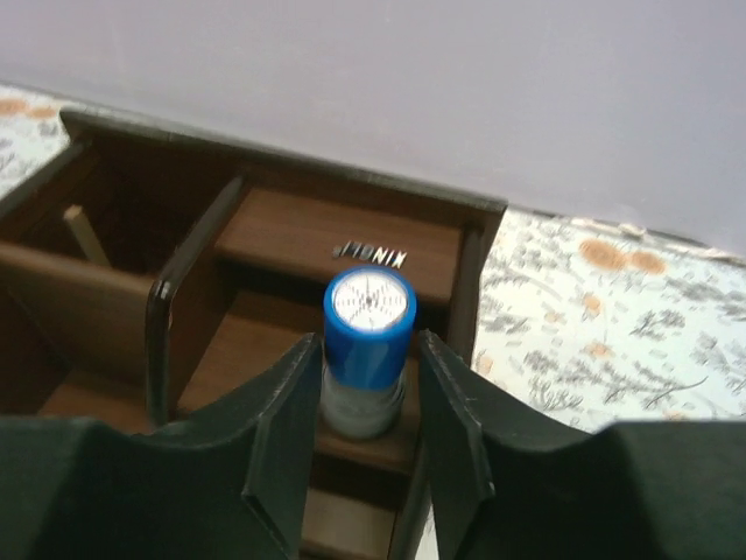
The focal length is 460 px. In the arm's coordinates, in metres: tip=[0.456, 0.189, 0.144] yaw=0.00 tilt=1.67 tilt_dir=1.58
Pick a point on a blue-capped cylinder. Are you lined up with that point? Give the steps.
Blue-capped cylinder: pixel (368, 300)
Where the gripper would land, going straight down: (369, 344)
Error right in the image ~ -0.002 m
Error up in the image ~ -0.002 m
Image right, in the arm's axes = (cos(yaw), sin(yaw)) = (cos(0.00), sin(0.00)) = (1.000, 0.000)
Image up, in the arm's axes = (-sin(yaw), cos(yaw)) = (0.000, 1.000)
Move = error right * image right + error up * image up = -0.002 * (1.000, 0.000) + (-0.002) * (0.000, 1.000) = (-0.002, -0.002) m
Goal = tip + move = (0.456, 0.189) + (-0.002, -0.002) = (0.454, 0.187) m
Length of the move = sqrt((-0.002)**2 + (-0.002)**2) = 0.003 m
Lined up (within 0.02 m)? 0.003 < 0.02, so yes
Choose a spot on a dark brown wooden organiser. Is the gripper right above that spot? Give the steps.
Dark brown wooden organiser: pixel (218, 230)
Where the gripper would land, going straight down: (369, 344)
Error right in the image ~ -0.059 m
Error up in the image ~ 0.047 m
Image right, in the arm's axes = (cos(yaw), sin(yaw)) = (cos(0.00), sin(0.00)) = (1.000, 0.000)
Image up, in the arm's axes = (-sin(yaw), cos(yaw)) = (0.000, 1.000)
Move = error right * image right + error up * image up = -0.059 * (1.000, 0.000) + 0.047 * (0.000, 1.000) = (-0.059, 0.047) m
Goal = tip + move = (0.456, 0.189) + (-0.059, 0.047) = (0.397, 0.236) m
Length of the move = sqrt((-0.059)**2 + 0.047**2) = 0.075 m
Lined up (within 0.02 m)? 0.075 >= 0.02, so no
